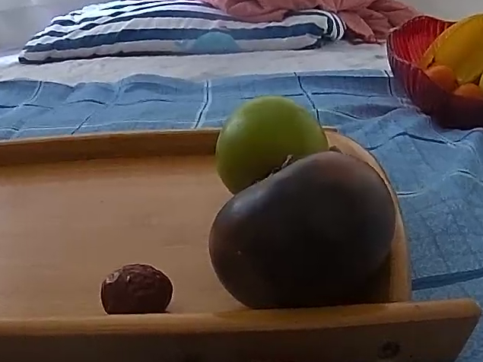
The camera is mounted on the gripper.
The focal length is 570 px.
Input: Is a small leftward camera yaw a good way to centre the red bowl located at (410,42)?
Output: no
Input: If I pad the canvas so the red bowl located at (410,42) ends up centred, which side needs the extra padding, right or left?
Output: right
